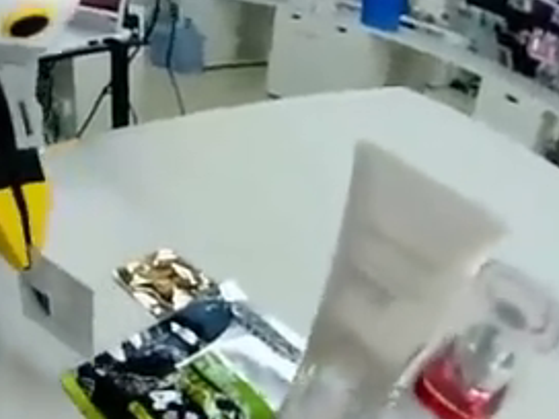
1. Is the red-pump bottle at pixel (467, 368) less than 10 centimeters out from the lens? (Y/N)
N
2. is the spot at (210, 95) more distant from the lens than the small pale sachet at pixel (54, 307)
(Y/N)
Y
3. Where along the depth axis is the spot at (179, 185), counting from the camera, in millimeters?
471 millimeters
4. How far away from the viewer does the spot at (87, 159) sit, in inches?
19.2 inches
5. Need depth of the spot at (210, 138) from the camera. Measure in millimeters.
597 millimeters
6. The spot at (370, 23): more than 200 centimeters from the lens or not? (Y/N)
Y
